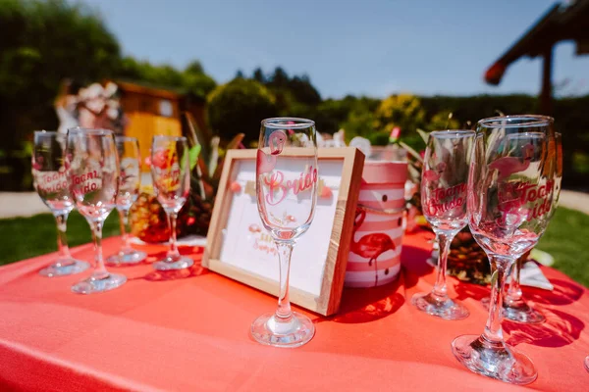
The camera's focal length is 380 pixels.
More than 0.037 meters wide: is that true of the champagne flute located at column 507, row 225? (Y/N) Y
What's the distance from my viewpoint to the wooden picture frame in m? Round it. Measured from the camera, the wooden picture frame is 0.38 meters away.
Work out how far the glass stem located at column 497, row 297 is from the camera's viewpoint. [m] Round it. The camera sees the glass stem located at column 497, row 297 at a depth of 0.29 meters.
the depth at the pink striped container in m? Round it. In camera coordinates, the pink striped container has a depth of 0.41 meters.
